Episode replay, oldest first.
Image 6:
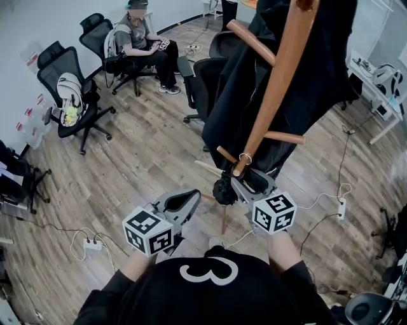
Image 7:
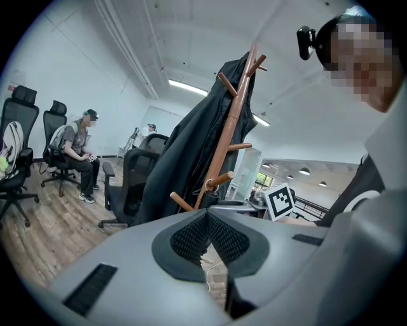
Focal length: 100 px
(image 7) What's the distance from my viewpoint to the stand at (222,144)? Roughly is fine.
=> Its depth is about 10 inches.
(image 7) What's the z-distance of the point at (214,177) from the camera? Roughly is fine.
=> It's 10 inches away.
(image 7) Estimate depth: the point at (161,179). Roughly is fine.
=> The point at (161,179) sits about 11 inches away.
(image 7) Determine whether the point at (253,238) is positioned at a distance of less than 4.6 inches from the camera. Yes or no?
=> Yes.
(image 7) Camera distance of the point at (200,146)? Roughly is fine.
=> I'd estimate 12 inches.
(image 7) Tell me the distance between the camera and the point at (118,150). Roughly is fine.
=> I'd say 117 inches.
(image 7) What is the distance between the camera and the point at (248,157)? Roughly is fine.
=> Approximately 180 inches.
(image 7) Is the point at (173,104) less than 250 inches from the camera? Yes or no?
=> Yes.
